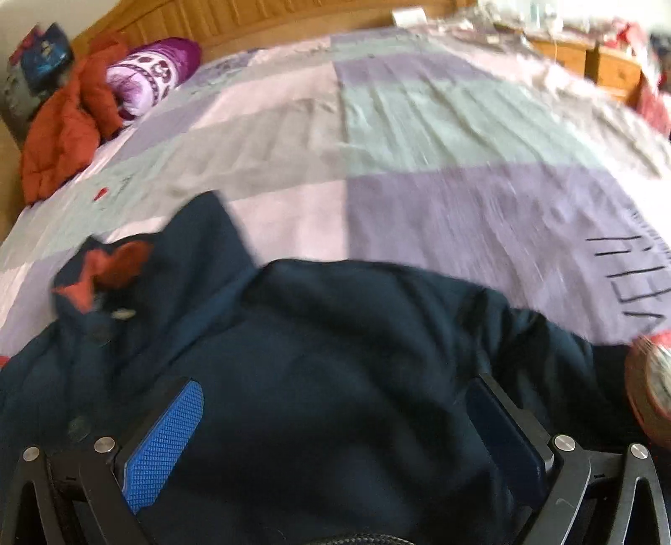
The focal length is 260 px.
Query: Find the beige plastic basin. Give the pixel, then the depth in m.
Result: I can't spot any beige plastic basin.
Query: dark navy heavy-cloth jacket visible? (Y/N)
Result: Y.
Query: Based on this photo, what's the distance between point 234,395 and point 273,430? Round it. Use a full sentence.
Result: The distance from point 234,395 to point 273,430 is 0.03m.
